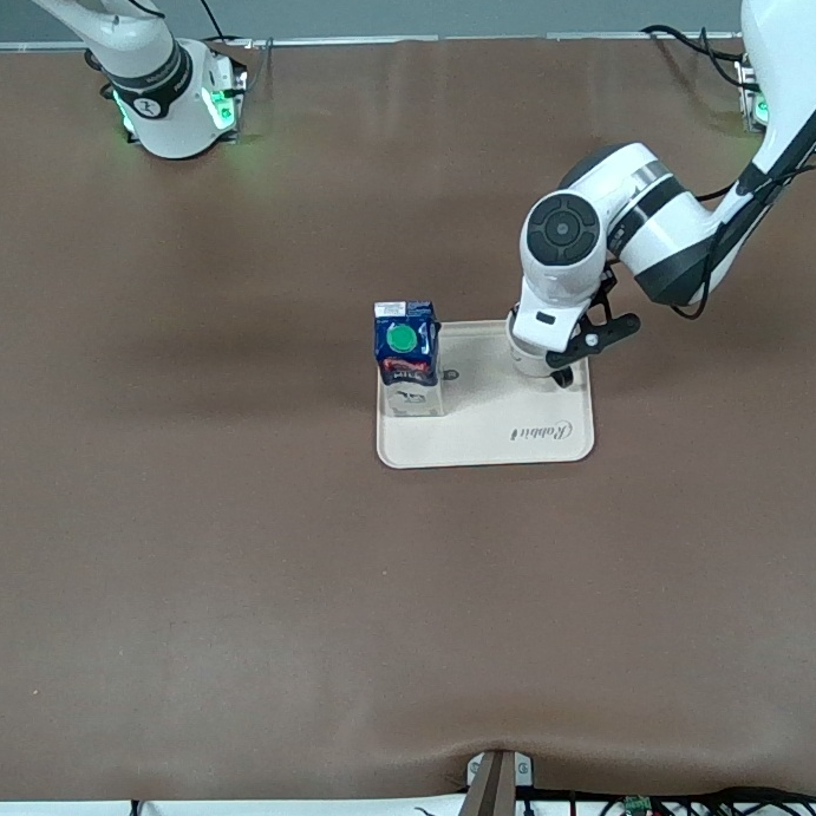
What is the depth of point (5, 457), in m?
1.112
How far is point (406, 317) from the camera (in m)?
0.938
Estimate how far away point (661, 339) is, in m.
1.151
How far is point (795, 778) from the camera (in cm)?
94.4
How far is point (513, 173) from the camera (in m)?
1.250
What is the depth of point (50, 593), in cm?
104.5
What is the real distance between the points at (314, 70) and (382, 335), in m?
0.655
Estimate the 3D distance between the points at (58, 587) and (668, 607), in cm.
81.6
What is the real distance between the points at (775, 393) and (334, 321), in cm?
65.6
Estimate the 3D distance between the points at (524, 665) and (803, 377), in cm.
56.7
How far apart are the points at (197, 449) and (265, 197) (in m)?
0.425
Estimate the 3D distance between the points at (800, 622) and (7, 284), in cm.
125.7
